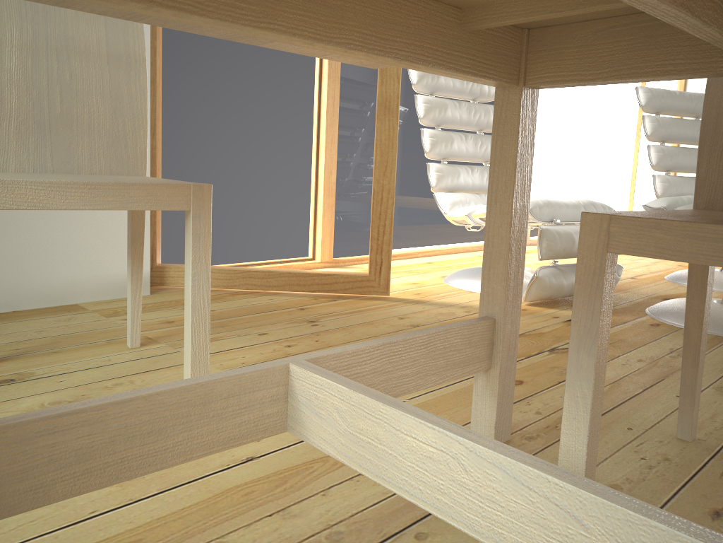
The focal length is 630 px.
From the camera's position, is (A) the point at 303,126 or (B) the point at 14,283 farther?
(A) the point at 303,126

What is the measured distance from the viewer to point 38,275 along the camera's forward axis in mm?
1951

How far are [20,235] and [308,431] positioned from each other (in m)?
1.51

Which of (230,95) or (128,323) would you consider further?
(230,95)

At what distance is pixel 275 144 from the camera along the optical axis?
2.26 m

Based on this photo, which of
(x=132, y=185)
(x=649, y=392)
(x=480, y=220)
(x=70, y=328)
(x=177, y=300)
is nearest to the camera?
(x=132, y=185)

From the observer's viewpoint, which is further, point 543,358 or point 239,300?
point 239,300

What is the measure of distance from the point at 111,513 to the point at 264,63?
5.62 feet

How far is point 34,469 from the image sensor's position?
60cm

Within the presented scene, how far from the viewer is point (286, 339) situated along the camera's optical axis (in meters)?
1.75

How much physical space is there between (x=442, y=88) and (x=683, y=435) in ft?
6.74

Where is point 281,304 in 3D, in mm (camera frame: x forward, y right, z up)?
(2176, -279, -179)

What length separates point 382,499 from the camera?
3.03 feet

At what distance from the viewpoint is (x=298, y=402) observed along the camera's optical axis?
2.58 ft

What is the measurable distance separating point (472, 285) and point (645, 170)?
3.96m

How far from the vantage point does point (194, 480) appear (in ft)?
3.13

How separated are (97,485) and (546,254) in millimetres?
1897

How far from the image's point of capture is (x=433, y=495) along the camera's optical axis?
2.05ft

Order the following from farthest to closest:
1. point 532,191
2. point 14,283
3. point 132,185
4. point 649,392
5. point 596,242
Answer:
point 532,191, point 14,283, point 649,392, point 132,185, point 596,242

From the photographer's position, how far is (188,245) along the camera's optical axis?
1202mm

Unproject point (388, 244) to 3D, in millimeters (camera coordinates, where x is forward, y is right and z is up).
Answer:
(2305, 100, 31)

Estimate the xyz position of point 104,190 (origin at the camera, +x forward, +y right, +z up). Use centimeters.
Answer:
(110, -45, 11)

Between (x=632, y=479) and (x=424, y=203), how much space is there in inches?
102
